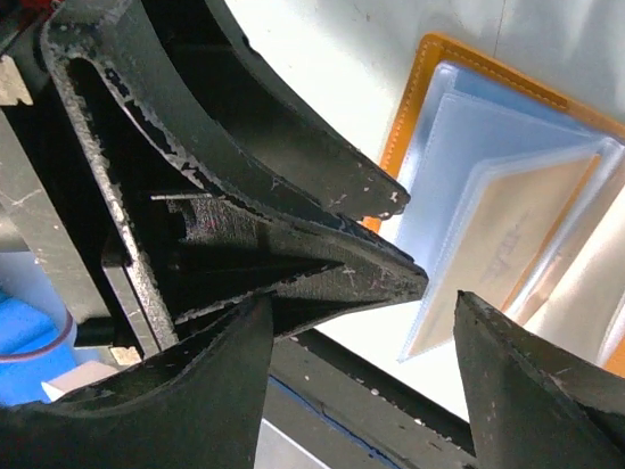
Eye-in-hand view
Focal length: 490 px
In this image, the depth of the spot at <541, 362> is roughly 3.3 in.
The camera sees the spot at <449, 285> at a depth of 7.1 in.
Along the camera's viewing axis, the spot at <476, 356> is 4.5 in out.
In this image, the spot at <309, 113> is behind the spot at <40, 210> by roughly 2.0 in.
